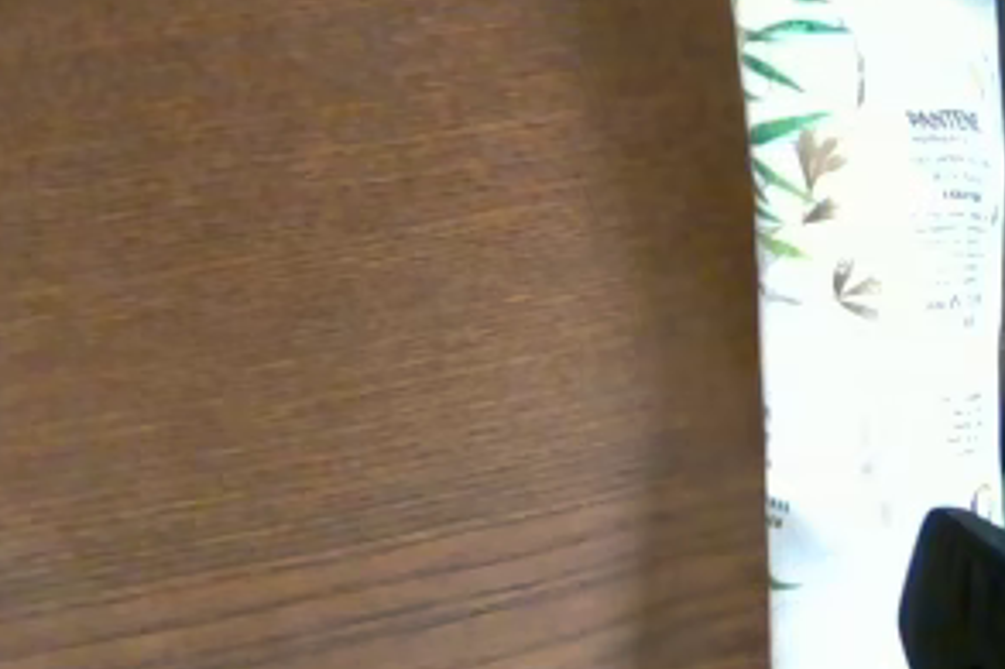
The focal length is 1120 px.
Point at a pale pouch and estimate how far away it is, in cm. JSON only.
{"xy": [866, 32], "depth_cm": 19.8}
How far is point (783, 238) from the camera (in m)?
0.197
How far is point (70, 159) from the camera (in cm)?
24.0
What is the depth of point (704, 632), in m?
0.232
